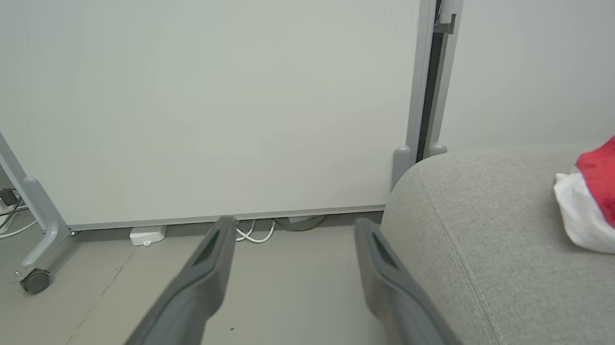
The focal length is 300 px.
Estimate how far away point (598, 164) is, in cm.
25.7
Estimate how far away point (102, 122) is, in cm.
67.5
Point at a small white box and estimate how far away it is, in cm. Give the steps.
Position in the image: (149, 234)
Edge pixels: (129, 237), (164, 235)
Span in the image = √((164 - 129)² + (237 - 235)²) = 35 px
Actual span ≈ 9.8 cm
Depth = focal length × actual span / span in the image = 300 × 9.8 / 35 = 84.0 cm
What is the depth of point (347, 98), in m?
0.633
